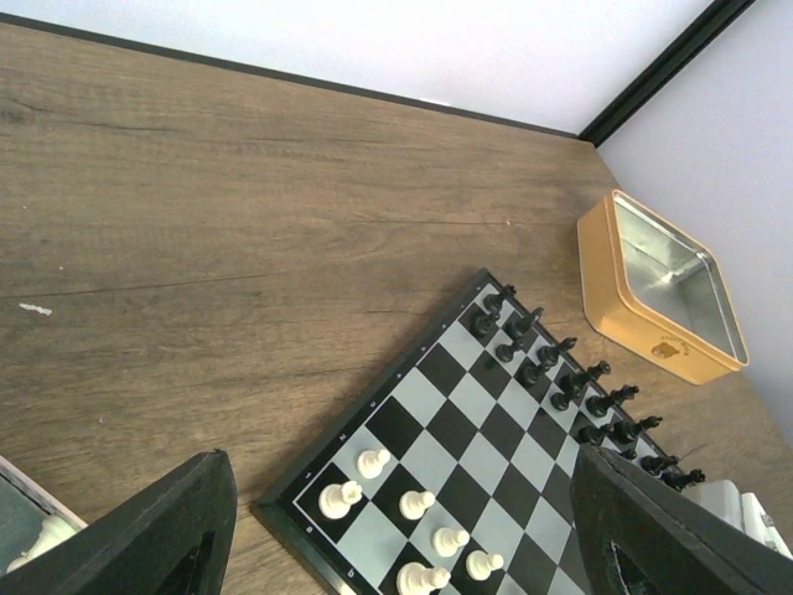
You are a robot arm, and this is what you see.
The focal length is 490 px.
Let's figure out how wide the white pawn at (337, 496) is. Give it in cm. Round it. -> 2 cm
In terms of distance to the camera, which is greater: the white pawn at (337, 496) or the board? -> the board
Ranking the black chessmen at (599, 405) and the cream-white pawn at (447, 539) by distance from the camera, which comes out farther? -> the black chessmen
